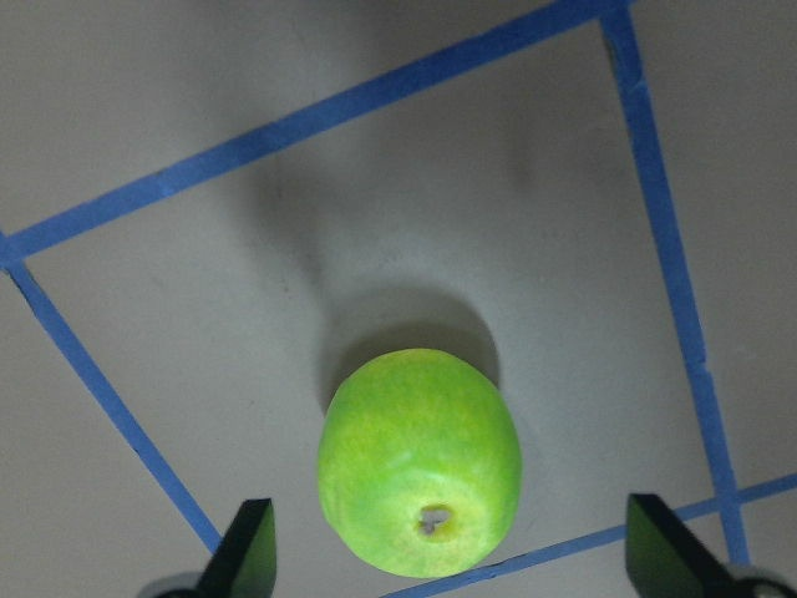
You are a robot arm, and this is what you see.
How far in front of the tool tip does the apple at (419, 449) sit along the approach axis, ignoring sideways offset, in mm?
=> 33 mm
